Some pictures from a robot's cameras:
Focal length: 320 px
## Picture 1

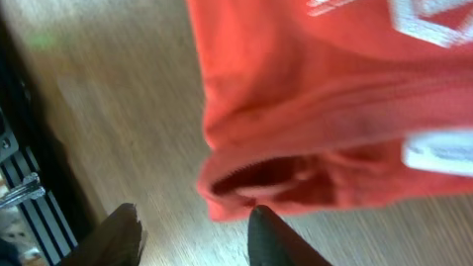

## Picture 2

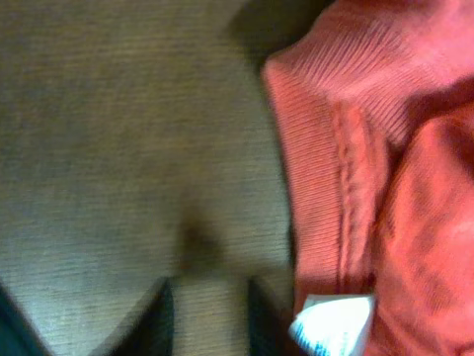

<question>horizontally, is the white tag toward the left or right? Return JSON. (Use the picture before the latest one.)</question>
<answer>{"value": "right"}</answer>
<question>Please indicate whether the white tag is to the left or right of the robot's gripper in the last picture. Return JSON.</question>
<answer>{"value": "right"}</answer>
